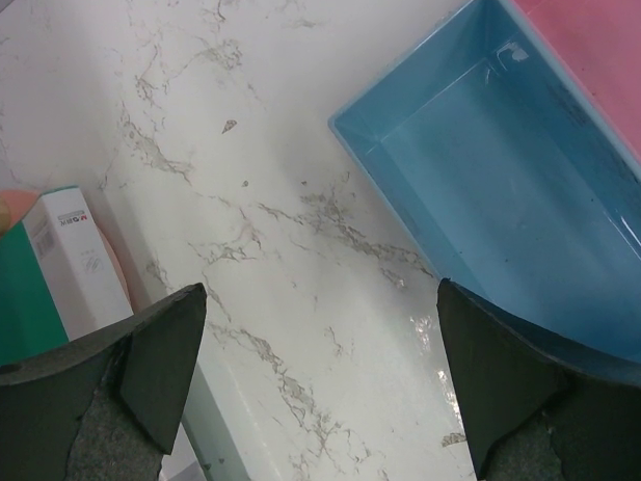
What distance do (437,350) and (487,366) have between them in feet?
0.417

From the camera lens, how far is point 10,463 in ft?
0.203

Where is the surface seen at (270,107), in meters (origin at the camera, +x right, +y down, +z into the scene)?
(-0.030, -0.080, 0.246)

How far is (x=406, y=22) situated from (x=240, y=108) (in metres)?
0.108

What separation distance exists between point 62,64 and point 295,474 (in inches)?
13.05

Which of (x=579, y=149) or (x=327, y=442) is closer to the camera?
(x=579, y=149)

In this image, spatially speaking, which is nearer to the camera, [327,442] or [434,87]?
[434,87]

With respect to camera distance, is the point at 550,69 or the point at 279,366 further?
the point at 279,366

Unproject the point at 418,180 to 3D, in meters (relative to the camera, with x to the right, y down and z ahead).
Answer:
(0.053, -0.033, 0.220)

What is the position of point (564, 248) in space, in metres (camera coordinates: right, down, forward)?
(0.121, 0.004, 0.199)

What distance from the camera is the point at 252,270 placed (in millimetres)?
259

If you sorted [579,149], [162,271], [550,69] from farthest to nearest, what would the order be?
[162,271], [579,149], [550,69]

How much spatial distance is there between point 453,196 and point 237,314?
0.499 feet

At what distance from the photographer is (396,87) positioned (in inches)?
6.65

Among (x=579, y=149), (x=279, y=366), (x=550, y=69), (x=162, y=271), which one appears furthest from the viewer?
(x=162, y=271)

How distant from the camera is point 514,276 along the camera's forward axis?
8.19 inches

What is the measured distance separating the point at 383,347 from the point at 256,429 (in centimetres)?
10.7

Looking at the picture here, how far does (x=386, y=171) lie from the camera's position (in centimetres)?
22.2

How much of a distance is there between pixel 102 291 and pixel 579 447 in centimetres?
25.5

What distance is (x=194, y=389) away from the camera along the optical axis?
0.282 m

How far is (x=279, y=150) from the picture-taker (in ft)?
0.809

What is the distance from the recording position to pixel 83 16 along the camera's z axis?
28.8cm

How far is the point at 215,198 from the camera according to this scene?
0.264 meters
